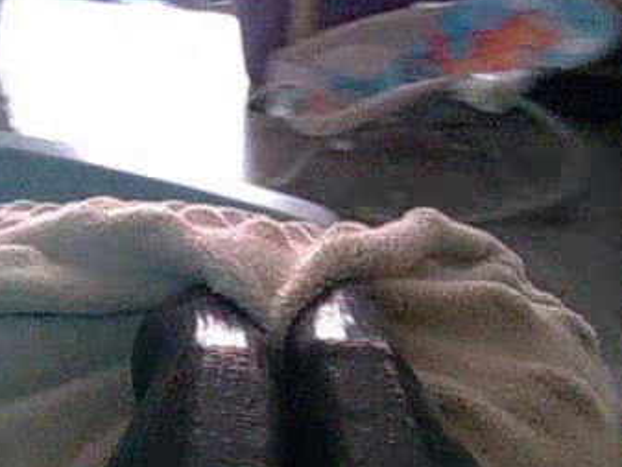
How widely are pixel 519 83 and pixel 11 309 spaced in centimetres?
126.6

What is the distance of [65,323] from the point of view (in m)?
0.10

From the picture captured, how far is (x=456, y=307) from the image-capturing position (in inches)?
4.72

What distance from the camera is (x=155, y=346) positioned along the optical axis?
0.08m

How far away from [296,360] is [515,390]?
0.04m

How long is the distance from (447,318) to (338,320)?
1.59 inches

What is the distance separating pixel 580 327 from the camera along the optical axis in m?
0.13

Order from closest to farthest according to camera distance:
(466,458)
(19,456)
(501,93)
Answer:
(466,458)
(19,456)
(501,93)

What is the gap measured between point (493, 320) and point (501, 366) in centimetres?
1.0

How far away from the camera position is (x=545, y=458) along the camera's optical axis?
0.325 feet

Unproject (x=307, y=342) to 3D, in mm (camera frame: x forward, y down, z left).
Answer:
(78, 11, 1)

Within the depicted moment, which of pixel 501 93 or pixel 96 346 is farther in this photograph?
pixel 501 93

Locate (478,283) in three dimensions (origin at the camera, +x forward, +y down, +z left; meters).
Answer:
(0.124, 0.008, -0.026)

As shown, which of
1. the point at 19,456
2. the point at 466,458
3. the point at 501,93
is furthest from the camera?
the point at 501,93

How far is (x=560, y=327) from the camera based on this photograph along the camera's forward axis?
0.12m

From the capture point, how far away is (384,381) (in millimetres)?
71

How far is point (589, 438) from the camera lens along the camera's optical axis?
0.356ft

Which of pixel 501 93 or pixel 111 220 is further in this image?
pixel 501 93

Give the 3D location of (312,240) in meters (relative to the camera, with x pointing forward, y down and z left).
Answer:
(0.104, 0.001, 0.000)

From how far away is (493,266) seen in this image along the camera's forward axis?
0.13 m

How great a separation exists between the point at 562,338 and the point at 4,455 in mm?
85
